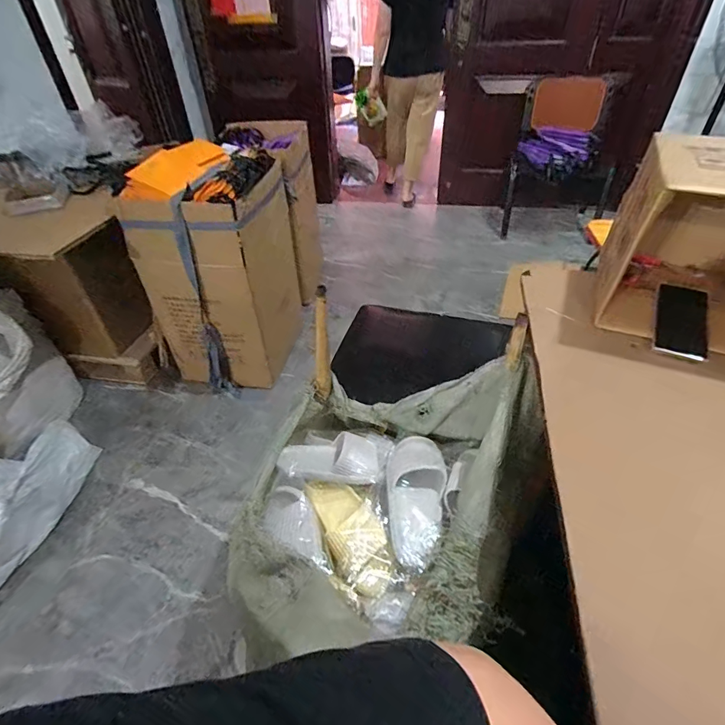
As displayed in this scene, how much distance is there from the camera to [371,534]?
2.362ft

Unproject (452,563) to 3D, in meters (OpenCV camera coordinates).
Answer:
(0.135, 0.302, 0.610)

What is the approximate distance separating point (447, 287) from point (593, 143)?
1251 millimetres

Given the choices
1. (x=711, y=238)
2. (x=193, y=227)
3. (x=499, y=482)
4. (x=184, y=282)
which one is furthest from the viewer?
(x=184, y=282)

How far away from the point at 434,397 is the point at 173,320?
3.170ft

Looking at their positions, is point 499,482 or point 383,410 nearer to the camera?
point 499,482

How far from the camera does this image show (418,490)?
0.77m

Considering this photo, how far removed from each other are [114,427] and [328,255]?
150.9cm

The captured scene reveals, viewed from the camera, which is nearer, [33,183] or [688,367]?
[688,367]

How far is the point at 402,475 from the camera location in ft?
2.53

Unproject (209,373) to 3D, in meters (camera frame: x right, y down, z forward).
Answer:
(-0.580, 0.041, 1.537)

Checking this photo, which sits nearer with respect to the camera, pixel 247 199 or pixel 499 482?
pixel 499 482

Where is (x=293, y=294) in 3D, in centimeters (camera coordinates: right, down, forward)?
(-27.0, -26.5, 157.9)

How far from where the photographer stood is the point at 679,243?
841 mm

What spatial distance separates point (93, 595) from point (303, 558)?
33.27 inches

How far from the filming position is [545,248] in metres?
2.48

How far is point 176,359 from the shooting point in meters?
1.50

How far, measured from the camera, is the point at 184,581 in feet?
3.56

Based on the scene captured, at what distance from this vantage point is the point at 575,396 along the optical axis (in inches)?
28.84

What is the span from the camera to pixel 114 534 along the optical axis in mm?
1207

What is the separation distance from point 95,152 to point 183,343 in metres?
0.71

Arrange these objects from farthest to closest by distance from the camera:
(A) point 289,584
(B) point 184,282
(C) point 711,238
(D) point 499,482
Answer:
(B) point 184,282, (C) point 711,238, (D) point 499,482, (A) point 289,584

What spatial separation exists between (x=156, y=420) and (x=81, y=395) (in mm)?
281
